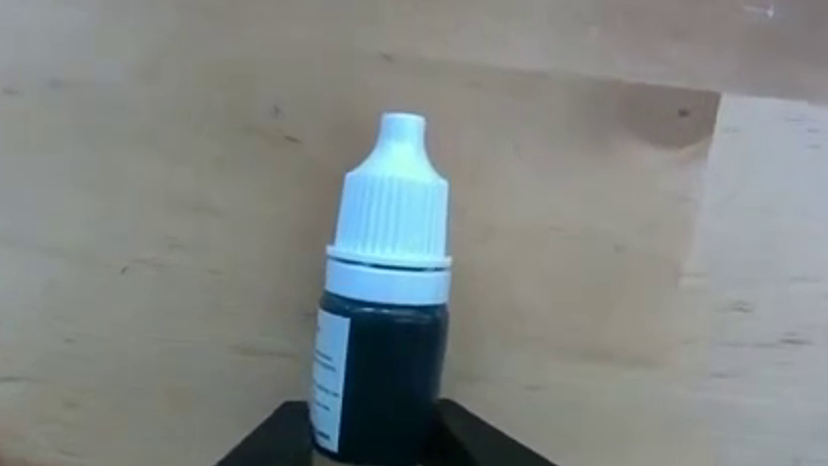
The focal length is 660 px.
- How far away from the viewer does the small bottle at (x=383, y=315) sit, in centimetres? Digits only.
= 8.5
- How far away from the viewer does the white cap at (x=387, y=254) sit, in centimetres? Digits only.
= 8.5
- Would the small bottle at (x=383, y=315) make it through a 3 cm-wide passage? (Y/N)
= Y
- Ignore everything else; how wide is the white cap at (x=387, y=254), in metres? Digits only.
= 0.014
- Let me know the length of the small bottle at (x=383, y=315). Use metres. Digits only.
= 0.047
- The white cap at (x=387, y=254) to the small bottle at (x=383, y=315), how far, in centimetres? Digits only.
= 0.8
